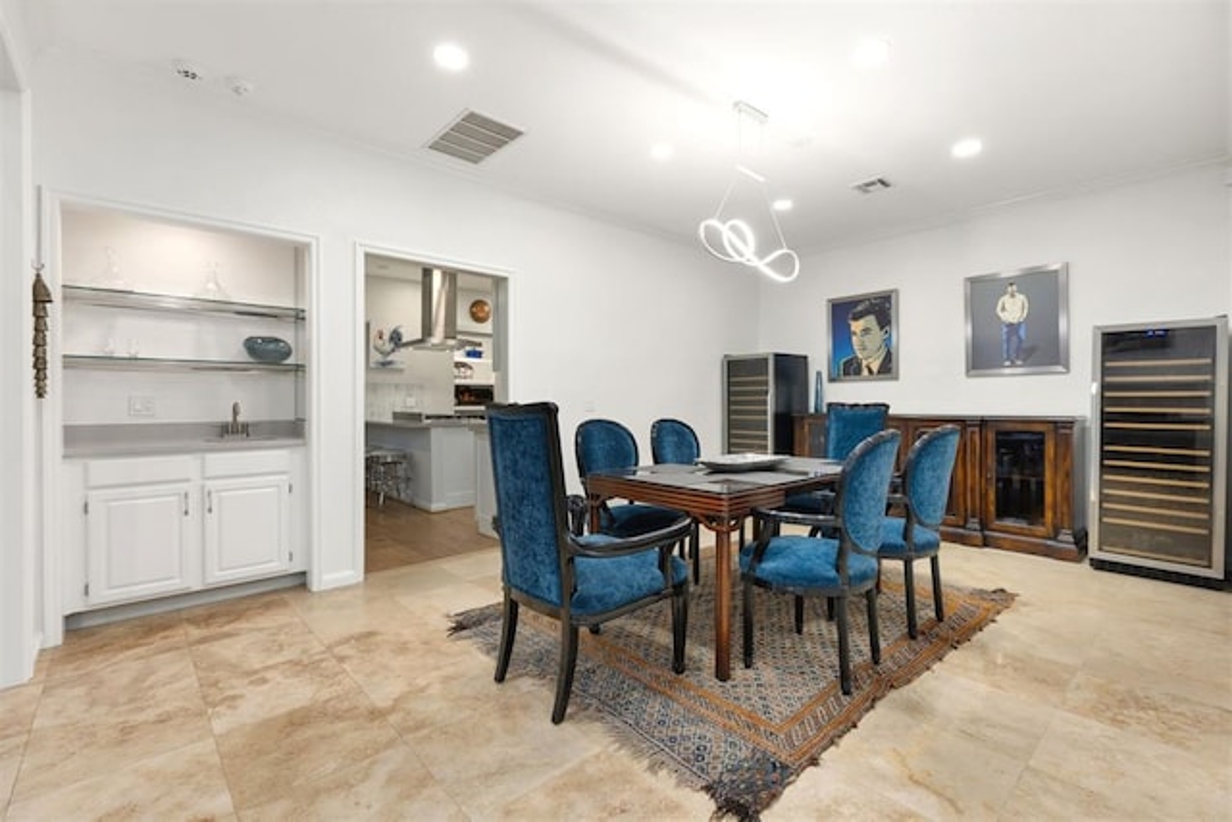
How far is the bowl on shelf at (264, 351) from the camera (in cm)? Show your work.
Edges: (243, 348), (292, 348)
Physical span ~ 31.9 cm
Span in pixels = 292 - 243 = 49 px
Focal length ~ 570 px
Distance = focal length * physical span / span in pixels = 570 * 31.9 / 49 = 371.1 cm
